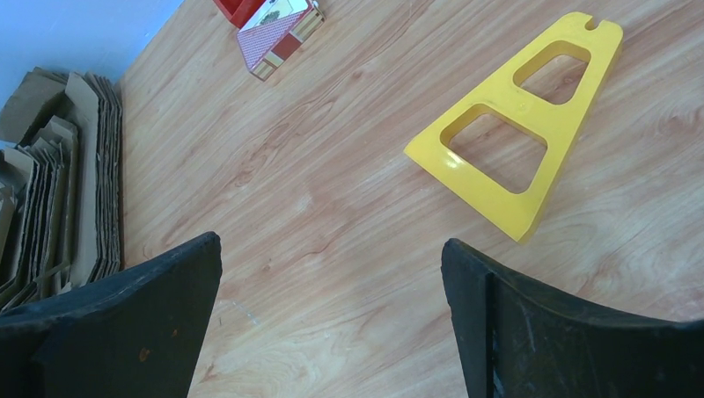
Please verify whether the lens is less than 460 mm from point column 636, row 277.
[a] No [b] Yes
b
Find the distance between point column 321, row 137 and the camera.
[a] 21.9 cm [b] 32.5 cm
b
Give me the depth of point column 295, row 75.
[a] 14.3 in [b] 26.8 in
a
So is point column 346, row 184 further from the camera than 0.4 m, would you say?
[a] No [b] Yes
a
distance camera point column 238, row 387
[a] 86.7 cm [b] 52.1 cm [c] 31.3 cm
c
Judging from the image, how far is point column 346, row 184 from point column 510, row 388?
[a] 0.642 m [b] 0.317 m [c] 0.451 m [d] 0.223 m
d
